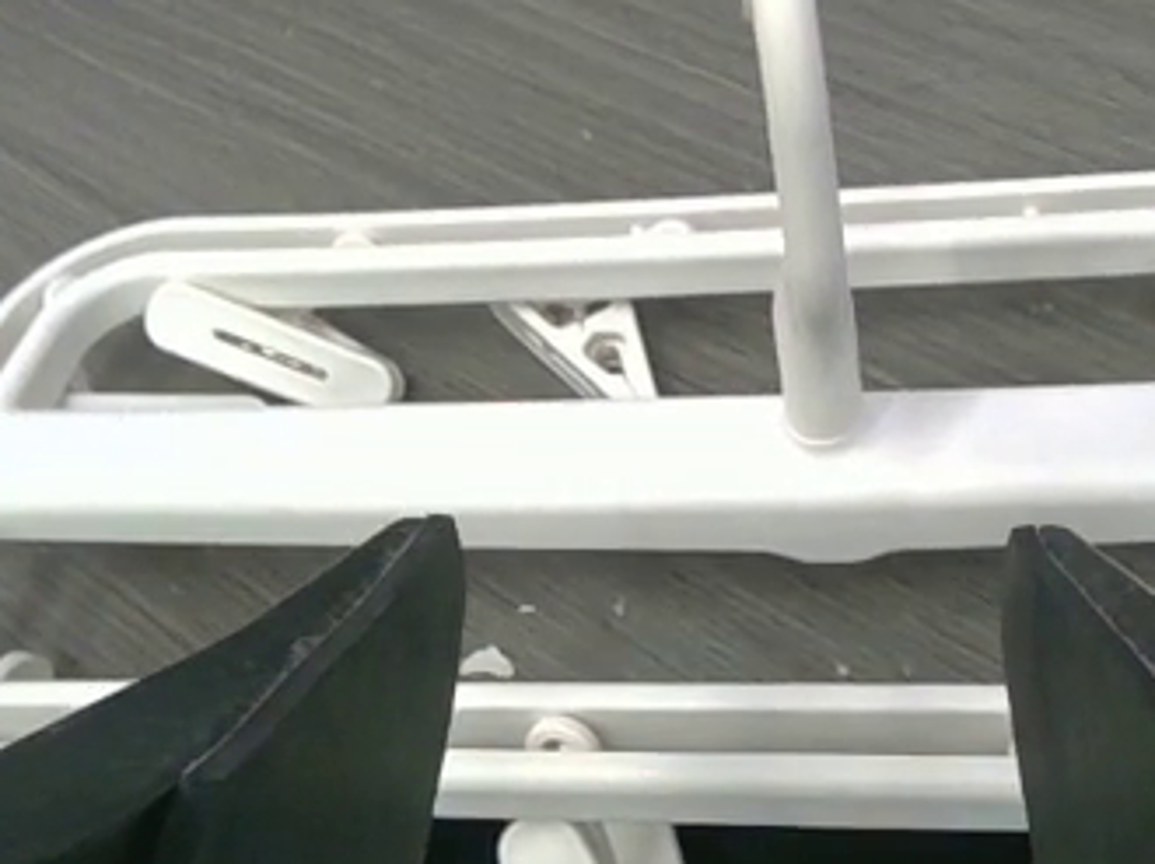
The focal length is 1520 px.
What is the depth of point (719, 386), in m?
0.31
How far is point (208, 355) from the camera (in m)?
0.31
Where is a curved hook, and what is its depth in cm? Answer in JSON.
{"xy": [817, 337], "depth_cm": 21.7}
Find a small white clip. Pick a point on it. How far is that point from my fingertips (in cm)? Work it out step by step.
Where the fingertips would meet: at (721, 560), depth ~ 14.9 cm
Small white clip: at (281, 355), depth ~ 31.3 cm
Forward = object depth - fingertip depth = 31.3 - 14.9 = 16.4 cm
Right of the fingertips ~ -9.4 cm
Down from the fingertips ~ -2.2 cm
Total distance = sqrt(forward**2 + right**2 + down**2) = sqrt(16.4**2 + (-9.4)**2 + (-2.2)**2) = 19.0 cm
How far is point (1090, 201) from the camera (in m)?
0.29
